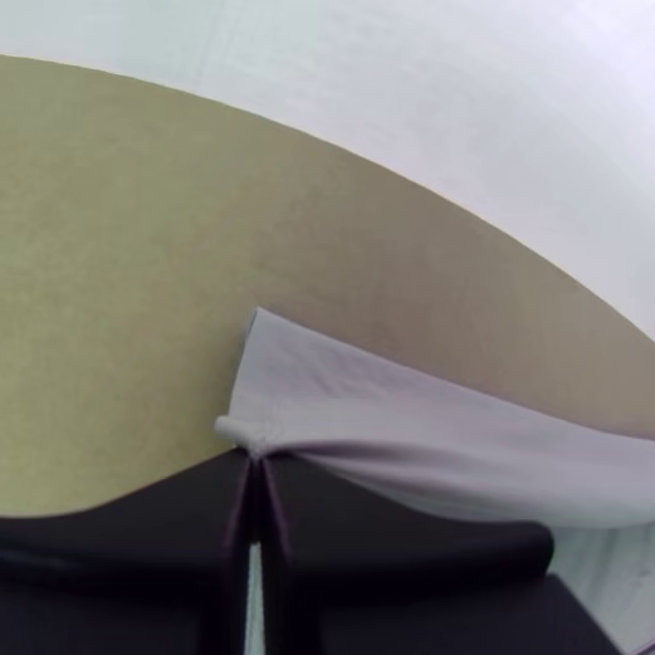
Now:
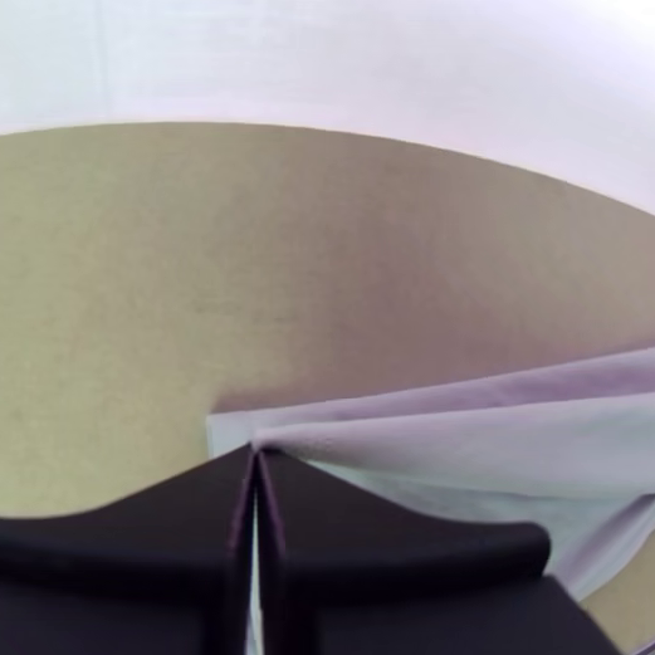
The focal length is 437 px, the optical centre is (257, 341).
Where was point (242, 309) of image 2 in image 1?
[297, 280]
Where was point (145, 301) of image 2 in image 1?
[212, 243]
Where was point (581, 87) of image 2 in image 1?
[613, 198]
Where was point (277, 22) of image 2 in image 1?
[384, 64]
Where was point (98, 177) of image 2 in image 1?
[194, 135]
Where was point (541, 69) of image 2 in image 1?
[583, 172]
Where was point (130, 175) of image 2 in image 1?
[222, 144]
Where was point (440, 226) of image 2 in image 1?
[473, 278]
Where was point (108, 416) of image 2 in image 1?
[148, 328]
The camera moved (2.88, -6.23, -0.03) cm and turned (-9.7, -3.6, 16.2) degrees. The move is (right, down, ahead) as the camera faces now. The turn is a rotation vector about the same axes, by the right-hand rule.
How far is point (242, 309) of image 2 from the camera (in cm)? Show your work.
Match in image 1: (297, 280)
Lens distortion: small
With the camera's turn undone = (297, 280) rotated by (9.7, 3.6, -16.2) degrees = (296, 189)
Parallax in y = 189 - 309 = -120 px
Pixels from centre = 189 - 341 = -152 px
Depth = (focal length * move down - pixels from centre * move ahead) / parallax = (437 * (-6.23) - (-152) * (-0.03)) / (-120) = (-2722.51 - 4.56) / (-120) = -2727.07 / (-120) = 22.7 cm
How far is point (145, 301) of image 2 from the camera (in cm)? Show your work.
Match in image 1: (212, 243)
Lens distortion: small
With the camera's turn undone = (212, 243) rotated by (9.7, 3.6, -16.2) degrees = (200, 177)
Parallax in y = 177 - 301 = -124 px
Pixels from centre = 177 - 341 = -164 px
Depth = (focal length * move down - pixels from centre * move ahead) / parallax = (437 * (-6.23) - (-164) * (-0.03)) / (-124) = (-2722.51 - 4.92) / (-124) = -2727.43 / (-124) = 22.0 cm
